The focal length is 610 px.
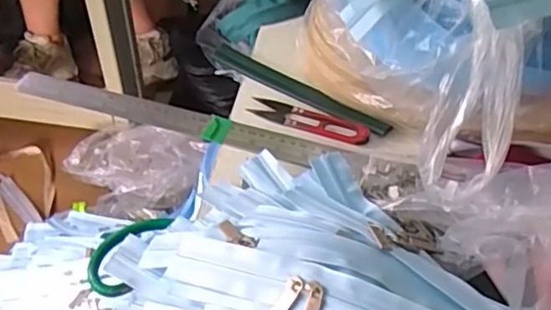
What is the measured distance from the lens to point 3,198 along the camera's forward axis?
1391mm

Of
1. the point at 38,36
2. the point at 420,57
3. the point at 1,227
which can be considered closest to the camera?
the point at 420,57

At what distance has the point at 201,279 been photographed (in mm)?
424

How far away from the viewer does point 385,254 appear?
41.6cm

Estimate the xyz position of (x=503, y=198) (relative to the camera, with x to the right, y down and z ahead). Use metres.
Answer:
(0.166, 0.032, 0.436)

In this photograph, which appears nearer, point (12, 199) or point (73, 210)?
point (73, 210)

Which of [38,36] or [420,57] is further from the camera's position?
[38,36]

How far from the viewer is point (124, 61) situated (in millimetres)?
1233

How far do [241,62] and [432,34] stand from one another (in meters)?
0.236

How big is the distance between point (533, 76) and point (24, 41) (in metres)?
1.314

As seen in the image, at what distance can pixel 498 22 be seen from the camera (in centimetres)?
37.9

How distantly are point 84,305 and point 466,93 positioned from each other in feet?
2.489

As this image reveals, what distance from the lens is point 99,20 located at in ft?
3.629

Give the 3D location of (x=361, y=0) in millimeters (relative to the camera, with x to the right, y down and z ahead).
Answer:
(62, -111, 438)

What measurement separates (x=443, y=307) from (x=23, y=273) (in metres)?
0.856

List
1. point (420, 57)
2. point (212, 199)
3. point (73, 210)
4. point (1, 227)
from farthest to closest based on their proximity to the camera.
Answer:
point (1, 227) → point (73, 210) → point (212, 199) → point (420, 57)

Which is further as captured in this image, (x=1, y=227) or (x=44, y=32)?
(x=44, y=32)

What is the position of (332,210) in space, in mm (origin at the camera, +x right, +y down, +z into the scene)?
(43, 42, 457)

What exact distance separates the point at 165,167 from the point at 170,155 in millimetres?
36

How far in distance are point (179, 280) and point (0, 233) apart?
3.435ft

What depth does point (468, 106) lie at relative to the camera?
1.318ft

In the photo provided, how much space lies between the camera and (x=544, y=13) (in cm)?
39.5

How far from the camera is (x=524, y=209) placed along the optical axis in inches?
16.74
